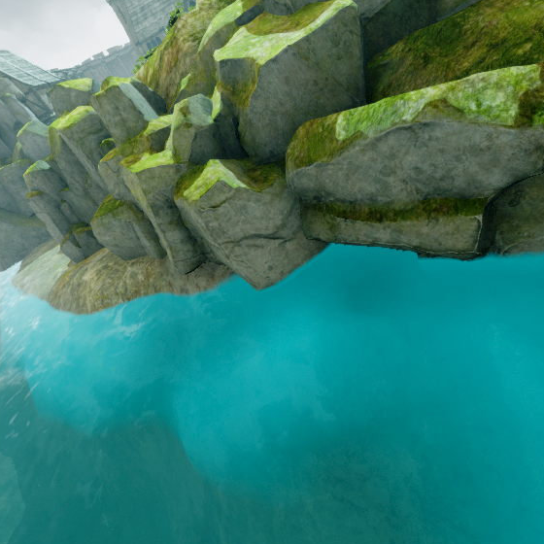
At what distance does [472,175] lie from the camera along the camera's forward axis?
699 cm

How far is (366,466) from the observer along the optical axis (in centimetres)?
971

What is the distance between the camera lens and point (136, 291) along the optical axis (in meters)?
15.4

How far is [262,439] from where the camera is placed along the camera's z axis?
10.6m

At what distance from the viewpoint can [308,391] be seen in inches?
410

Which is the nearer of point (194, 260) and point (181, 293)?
point (194, 260)

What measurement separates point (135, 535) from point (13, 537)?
241 inches

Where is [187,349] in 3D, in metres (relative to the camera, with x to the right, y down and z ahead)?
(-3.70, 3.41, 13.78)

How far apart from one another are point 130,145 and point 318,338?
10.5 metres

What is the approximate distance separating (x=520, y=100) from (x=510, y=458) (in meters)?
8.08

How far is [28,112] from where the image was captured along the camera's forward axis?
35.8 metres

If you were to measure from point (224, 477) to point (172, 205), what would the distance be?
1000 centimetres

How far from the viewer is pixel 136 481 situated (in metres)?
16.2

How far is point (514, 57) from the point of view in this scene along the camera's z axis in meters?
7.07

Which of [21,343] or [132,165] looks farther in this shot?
[21,343]

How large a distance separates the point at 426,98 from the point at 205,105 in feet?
25.6

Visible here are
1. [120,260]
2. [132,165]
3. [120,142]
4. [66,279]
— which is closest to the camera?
[132,165]

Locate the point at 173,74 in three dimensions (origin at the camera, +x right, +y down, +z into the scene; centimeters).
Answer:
(-437, -883, 1434)

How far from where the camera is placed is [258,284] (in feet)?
37.5

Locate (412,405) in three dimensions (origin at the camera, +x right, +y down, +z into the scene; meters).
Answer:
(4.39, 4.17, 9.39)

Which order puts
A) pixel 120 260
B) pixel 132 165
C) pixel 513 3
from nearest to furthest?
pixel 513 3 < pixel 132 165 < pixel 120 260

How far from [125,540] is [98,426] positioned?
5.84 meters

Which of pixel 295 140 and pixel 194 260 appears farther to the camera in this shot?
pixel 194 260
